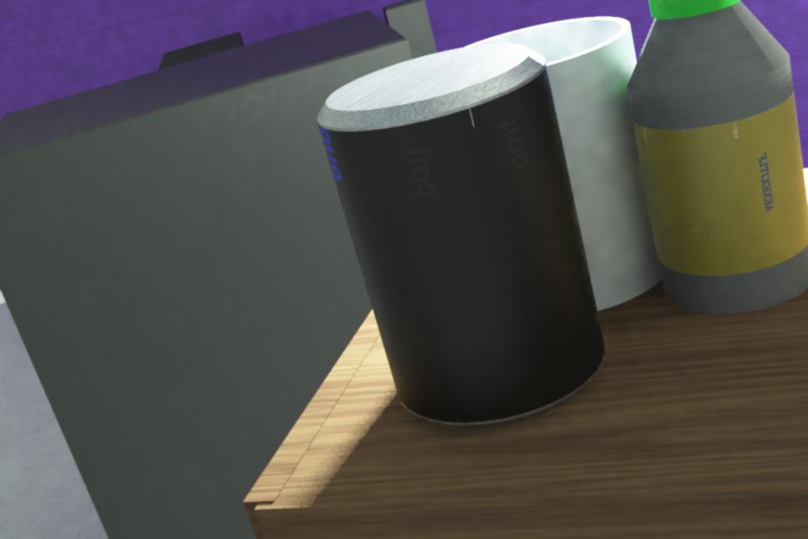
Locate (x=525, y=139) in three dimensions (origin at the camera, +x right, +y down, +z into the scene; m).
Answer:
(0.036, -0.038, 0.311)

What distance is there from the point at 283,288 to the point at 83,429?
449 millimetres

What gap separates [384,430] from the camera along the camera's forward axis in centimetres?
35.8

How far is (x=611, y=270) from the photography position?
0.40 m

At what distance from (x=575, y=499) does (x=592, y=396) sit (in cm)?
5.4

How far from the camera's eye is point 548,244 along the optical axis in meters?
0.32

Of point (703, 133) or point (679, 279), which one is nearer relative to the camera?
point (703, 133)

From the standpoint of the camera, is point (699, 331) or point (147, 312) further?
point (147, 312)

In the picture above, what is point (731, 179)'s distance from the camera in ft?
1.15

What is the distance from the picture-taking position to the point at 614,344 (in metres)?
0.37

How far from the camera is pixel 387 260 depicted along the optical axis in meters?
0.33

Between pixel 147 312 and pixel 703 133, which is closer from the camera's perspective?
pixel 703 133

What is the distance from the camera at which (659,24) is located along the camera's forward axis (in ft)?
1.17

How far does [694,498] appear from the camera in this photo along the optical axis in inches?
11.23

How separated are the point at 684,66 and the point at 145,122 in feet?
4.96

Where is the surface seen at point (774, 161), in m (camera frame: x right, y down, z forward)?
(0.124, -0.036, 0.352)

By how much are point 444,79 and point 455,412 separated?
10.5cm
